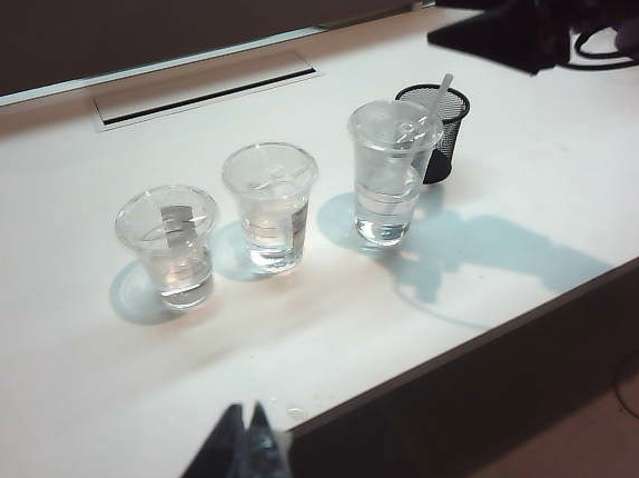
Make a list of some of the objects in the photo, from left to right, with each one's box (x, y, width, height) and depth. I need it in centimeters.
1. clear plastic cup: [115, 186, 103, 124], 47.8 cm
2. clear stirring stick: [141, 215, 66, 26], 47.3 cm
3. clear plastic cup: [223, 142, 94, 131], 49.2 cm
4. clear plastic cup: [348, 100, 95, 147], 50.1 cm
5. black mesh pen holder: [395, 83, 75, 102], 64.6 cm

